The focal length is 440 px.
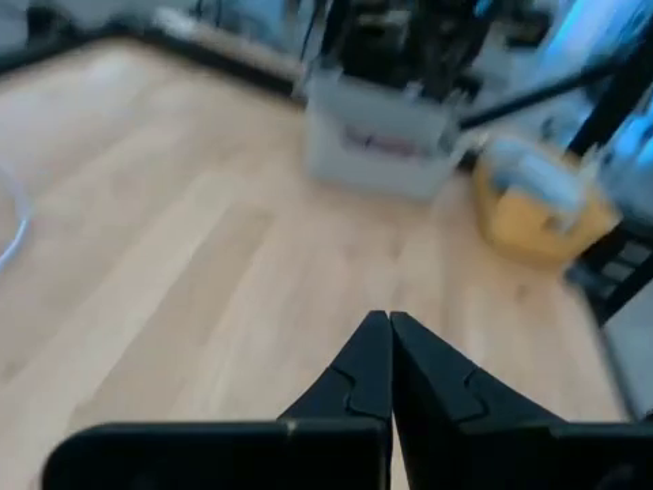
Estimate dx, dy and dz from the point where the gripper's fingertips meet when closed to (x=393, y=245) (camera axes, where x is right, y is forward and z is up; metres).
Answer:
(0.061, 0.385, 0.019)

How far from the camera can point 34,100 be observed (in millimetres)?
503

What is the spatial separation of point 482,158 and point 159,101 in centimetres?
44.2

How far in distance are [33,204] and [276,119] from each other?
1.147 ft

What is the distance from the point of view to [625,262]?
724 millimetres

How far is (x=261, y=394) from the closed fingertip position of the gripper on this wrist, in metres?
0.230

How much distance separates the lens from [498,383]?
69 mm

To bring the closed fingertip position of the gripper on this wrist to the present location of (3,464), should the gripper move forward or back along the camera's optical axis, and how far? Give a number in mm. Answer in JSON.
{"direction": "forward", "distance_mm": 132}

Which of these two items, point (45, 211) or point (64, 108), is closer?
point (45, 211)

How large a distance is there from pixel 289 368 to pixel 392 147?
0.368 meters

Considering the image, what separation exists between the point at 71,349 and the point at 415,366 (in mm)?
294

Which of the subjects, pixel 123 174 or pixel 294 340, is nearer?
pixel 294 340

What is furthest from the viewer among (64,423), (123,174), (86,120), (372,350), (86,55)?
(86,55)

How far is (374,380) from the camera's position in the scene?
70 mm

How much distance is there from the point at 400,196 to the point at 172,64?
407 millimetres

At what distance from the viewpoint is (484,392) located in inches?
2.56

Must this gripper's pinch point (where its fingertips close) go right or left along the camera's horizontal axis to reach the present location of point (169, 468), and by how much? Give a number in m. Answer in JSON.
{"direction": "left", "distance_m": 0.028}

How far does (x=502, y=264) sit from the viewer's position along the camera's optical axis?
531 millimetres

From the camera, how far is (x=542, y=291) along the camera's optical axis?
1.675 feet

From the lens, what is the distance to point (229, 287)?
37.8cm

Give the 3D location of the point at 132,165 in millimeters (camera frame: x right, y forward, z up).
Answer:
(-202, 467, 83)

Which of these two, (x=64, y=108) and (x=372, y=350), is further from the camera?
(x=64, y=108)

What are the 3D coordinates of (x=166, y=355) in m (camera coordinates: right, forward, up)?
(-0.113, 0.315, -0.079)

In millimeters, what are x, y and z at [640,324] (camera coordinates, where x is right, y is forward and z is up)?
(1497, 2017, -380)

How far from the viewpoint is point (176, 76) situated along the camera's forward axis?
65.2 cm

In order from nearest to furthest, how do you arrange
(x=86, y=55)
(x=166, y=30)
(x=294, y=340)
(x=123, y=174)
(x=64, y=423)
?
(x=64, y=423) < (x=294, y=340) < (x=123, y=174) < (x=86, y=55) < (x=166, y=30)

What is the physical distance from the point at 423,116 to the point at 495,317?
1.054 ft
